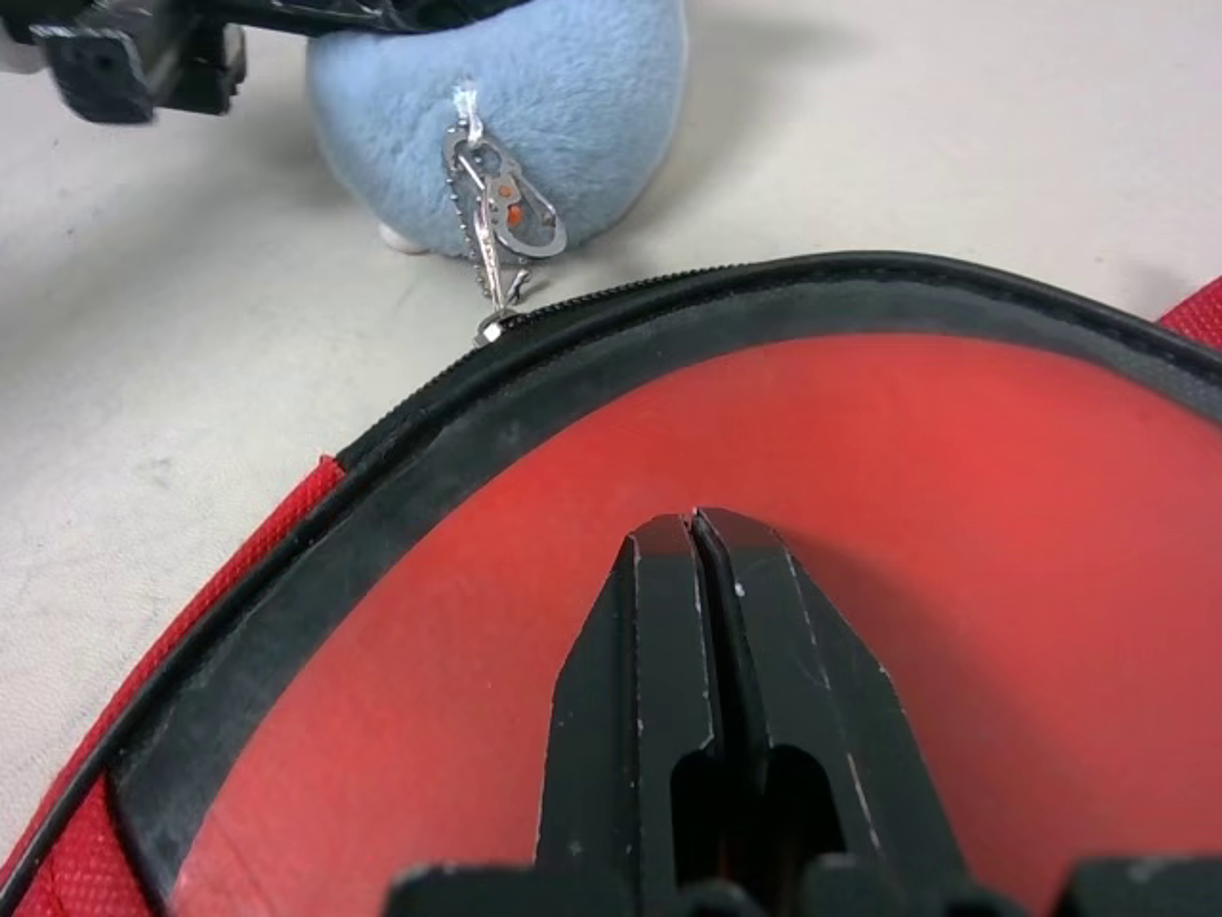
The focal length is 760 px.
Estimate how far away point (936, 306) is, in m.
0.126
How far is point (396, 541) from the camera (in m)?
0.107
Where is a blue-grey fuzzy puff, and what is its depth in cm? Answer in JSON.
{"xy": [575, 77], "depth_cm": 14.0}
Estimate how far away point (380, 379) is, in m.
0.156
